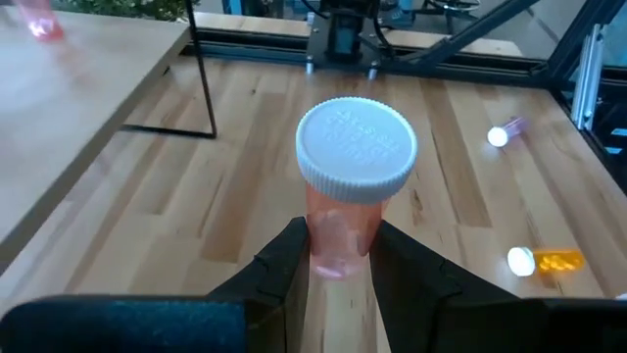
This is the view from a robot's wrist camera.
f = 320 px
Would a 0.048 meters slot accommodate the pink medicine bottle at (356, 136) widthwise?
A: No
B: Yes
B
